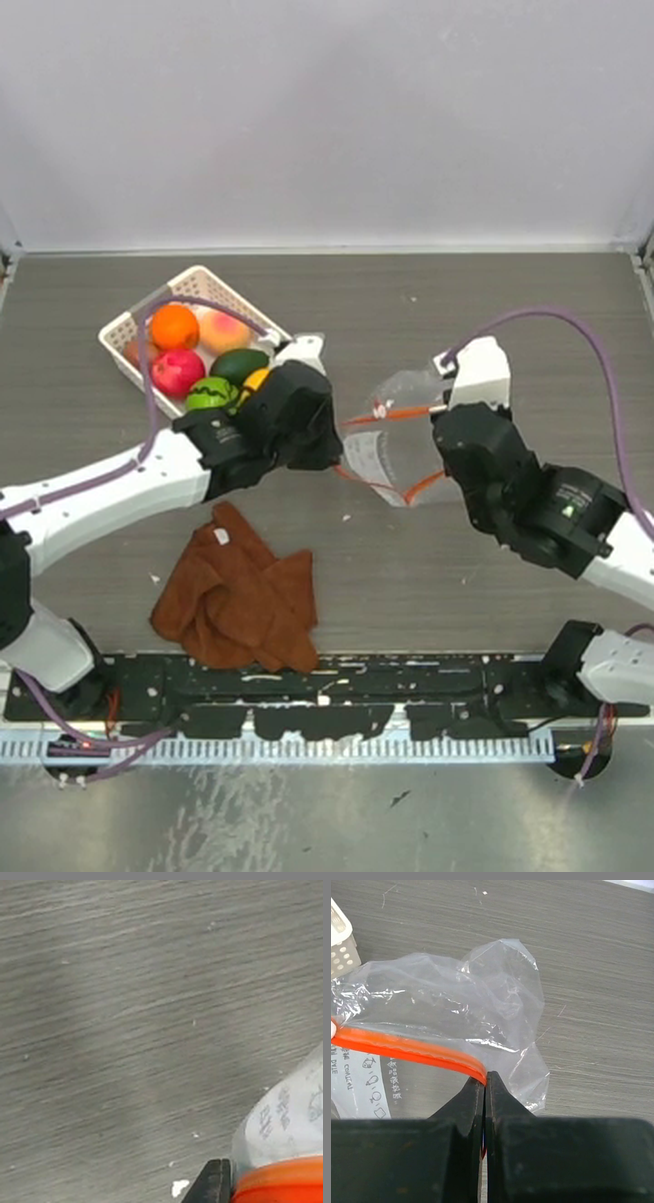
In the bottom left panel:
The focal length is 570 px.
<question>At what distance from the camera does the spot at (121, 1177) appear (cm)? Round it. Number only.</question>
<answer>27</answer>
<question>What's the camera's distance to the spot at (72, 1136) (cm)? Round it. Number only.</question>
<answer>27</answer>
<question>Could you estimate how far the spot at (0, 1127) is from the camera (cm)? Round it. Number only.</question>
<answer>26</answer>
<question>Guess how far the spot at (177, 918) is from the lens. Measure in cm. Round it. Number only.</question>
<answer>28</answer>
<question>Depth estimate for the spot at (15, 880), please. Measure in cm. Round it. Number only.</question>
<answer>26</answer>
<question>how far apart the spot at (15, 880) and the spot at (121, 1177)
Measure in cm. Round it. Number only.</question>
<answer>14</answer>
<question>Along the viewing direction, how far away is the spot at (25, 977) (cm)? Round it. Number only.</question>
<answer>26</answer>
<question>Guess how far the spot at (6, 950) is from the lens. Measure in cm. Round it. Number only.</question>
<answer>26</answer>
